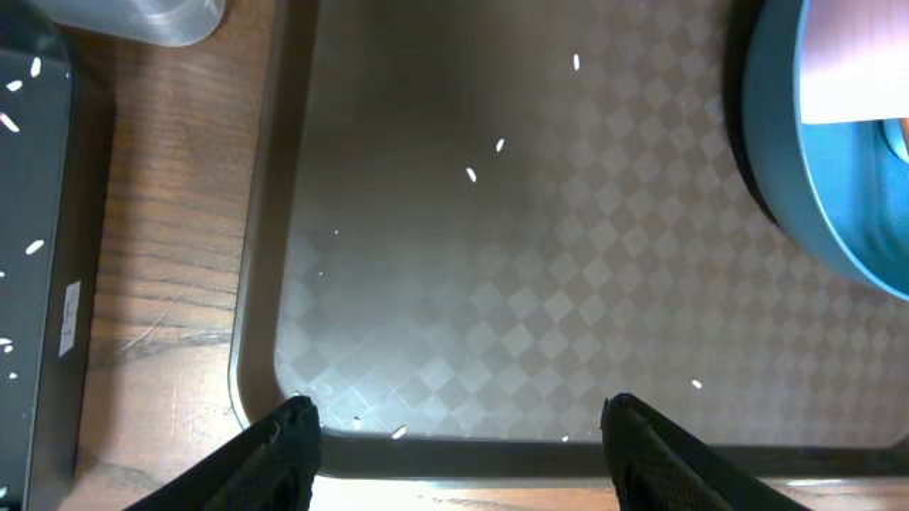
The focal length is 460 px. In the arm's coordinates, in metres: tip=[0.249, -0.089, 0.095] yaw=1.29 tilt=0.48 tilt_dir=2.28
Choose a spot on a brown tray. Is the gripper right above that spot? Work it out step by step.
Brown tray: at (544, 281)
Spot straight below the gripper: (388, 322)
Offset right in the image ≈ 0.070 m
Offset up in the image ≈ 0.016 m
Image right, in the arm's axes = (cos(yaw), sin(yaw)) = (cos(1.29), sin(1.29)) = (0.277, 0.961)
Image up, in the arm's axes = (-sin(yaw), cos(yaw)) = (-0.961, 0.277)
Move = offset right × image right + offset up × image up = 0.070 × (0.277, 0.961) + 0.016 × (-0.961, 0.277) = (0.004, 0.072) m
Target = tip + move = (0.249, -0.089) + (0.004, 0.072) = (0.253, -0.017) m
Distance to move = √(0.004² + 0.072²) = 0.072 m
Lined up (within 0.02 m)? 0.072 ≥ 0.02, so no
